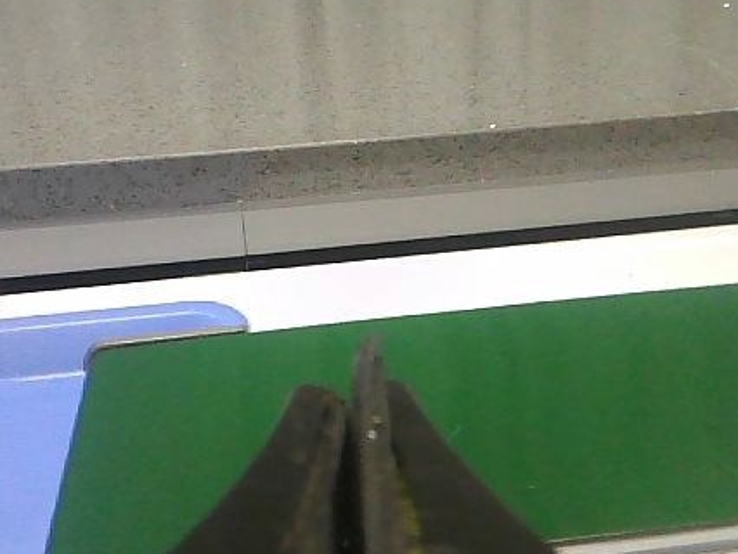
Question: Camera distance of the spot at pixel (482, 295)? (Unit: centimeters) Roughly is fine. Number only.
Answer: 57

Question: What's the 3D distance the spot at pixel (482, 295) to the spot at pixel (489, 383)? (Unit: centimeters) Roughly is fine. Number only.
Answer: 18

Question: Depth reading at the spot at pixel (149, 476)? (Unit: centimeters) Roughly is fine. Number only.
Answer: 34

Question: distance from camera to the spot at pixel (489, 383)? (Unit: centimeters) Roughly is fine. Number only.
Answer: 39

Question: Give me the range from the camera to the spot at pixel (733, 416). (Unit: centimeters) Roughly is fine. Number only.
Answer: 36

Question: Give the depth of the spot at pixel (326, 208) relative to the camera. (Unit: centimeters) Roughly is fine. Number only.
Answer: 59

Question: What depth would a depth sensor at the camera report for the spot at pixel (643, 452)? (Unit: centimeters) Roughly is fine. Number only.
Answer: 35

